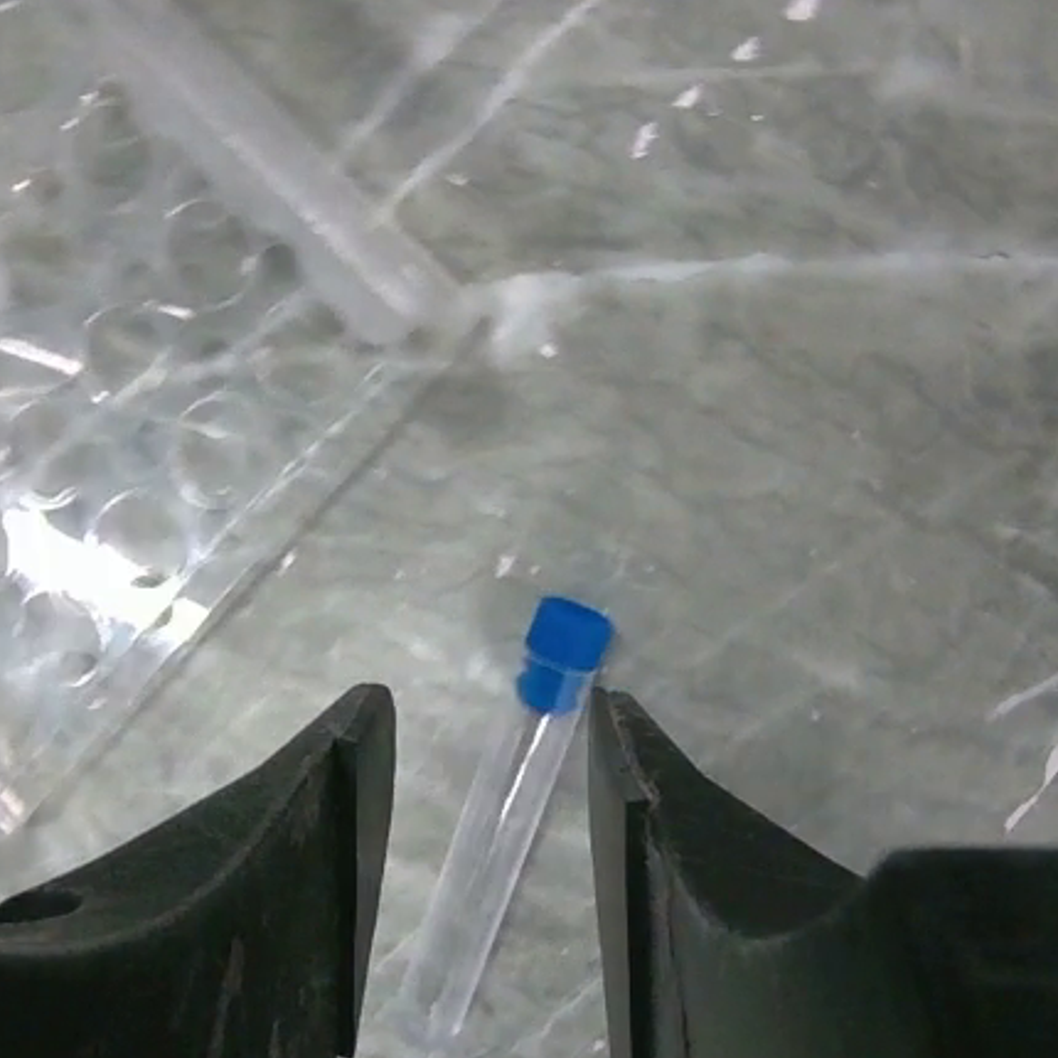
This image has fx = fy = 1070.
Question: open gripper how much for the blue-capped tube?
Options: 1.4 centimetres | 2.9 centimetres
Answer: 1.4 centimetres

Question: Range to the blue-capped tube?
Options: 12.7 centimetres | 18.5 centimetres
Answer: 18.5 centimetres

